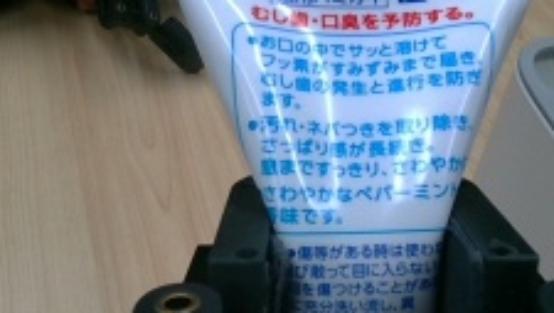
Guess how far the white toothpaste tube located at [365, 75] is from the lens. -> Approximately 80 mm.
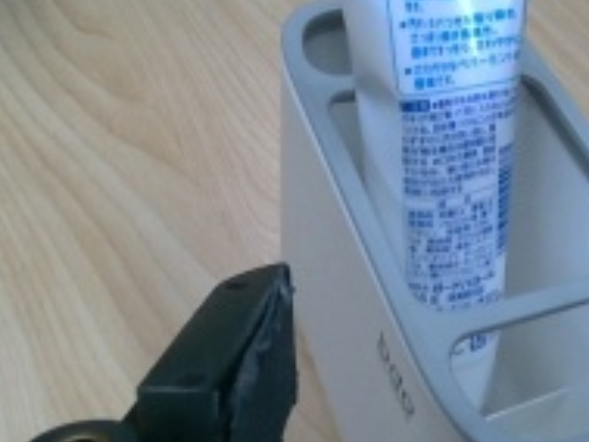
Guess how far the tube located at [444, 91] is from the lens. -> Approximately 156 mm.
